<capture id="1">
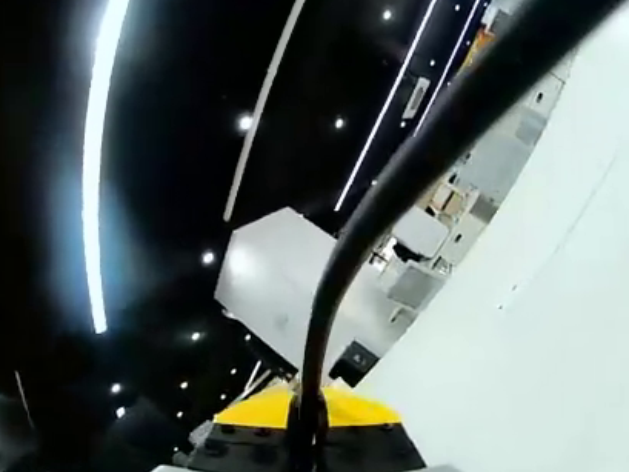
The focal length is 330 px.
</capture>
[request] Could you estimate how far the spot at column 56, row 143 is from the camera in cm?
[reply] 159 centimetres
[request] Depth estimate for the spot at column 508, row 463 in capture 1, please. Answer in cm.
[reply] 16 centimetres
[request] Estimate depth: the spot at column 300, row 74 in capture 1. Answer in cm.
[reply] 315 centimetres
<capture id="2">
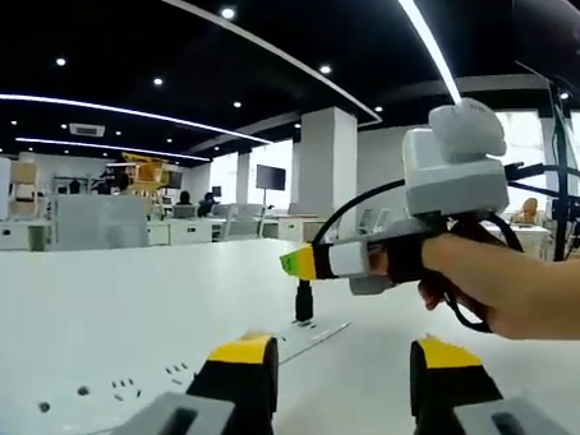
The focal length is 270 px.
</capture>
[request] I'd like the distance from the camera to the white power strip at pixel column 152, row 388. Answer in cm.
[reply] 13 centimetres
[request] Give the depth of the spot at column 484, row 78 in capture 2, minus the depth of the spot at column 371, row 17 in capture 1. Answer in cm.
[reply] -77 centimetres
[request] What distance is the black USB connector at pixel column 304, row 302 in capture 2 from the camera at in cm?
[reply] 24 centimetres
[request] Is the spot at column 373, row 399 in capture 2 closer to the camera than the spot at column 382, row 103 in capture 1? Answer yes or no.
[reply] yes
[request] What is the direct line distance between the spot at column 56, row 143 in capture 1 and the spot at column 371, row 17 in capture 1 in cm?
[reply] 376 centimetres
